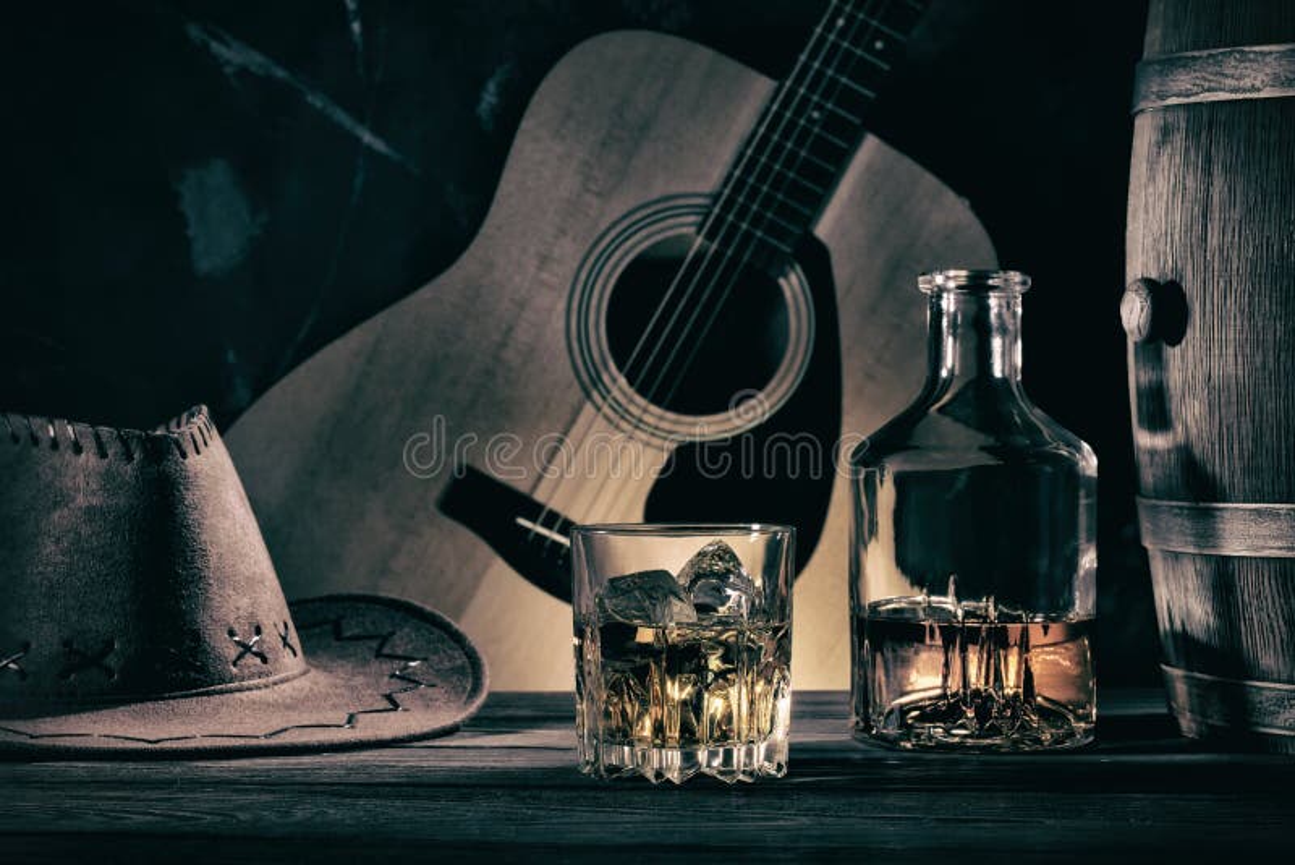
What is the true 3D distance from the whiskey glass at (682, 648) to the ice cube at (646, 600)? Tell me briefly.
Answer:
That's roughly 0.024 m.
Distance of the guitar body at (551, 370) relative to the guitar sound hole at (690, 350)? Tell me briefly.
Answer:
It's about 0.074 m.
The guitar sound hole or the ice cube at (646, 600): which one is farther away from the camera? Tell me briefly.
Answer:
The farther one is the guitar sound hole.
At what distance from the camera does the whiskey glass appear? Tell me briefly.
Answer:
It's roughly 0.837 m from the lens.
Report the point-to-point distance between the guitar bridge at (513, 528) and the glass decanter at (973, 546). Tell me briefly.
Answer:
That's roughly 0.260 m.
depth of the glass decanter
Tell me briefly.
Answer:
Around 0.950 m.
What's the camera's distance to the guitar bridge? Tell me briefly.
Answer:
1.091 m from the camera.
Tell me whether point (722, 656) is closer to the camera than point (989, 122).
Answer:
Yes
